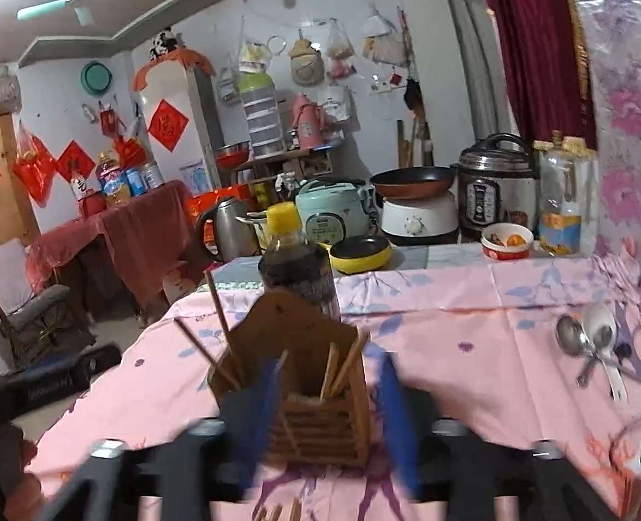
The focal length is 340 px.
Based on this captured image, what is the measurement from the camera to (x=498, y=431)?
301 millimetres

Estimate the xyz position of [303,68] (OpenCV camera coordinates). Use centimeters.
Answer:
(-13.3, -141.8, 219.1)

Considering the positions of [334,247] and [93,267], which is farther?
[93,267]

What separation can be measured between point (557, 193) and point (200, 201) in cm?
204.2

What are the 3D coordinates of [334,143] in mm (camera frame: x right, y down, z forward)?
(94, -786, 2169)

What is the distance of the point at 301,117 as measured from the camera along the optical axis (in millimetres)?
2059

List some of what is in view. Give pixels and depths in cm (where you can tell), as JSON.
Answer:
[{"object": "yellow cap", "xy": [284, 220], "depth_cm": 32.6}, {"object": "yellow pan", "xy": [361, 252], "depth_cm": 78.8}, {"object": "wooden utensil holder", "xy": [312, 394]}, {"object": "cable", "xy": [613, 444]}]

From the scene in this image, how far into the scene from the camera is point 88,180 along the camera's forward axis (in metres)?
1.692

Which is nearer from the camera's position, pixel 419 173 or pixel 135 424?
pixel 135 424

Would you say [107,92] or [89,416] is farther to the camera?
[107,92]

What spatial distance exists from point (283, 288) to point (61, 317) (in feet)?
6.568

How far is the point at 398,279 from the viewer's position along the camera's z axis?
670 millimetres

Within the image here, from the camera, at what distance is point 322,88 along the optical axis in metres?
2.241

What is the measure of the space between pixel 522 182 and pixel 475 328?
0.510 metres

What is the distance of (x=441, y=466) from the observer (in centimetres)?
6.2

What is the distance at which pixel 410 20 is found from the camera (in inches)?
69.51

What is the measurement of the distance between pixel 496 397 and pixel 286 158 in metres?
2.043

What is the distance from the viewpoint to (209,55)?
2.337 meters
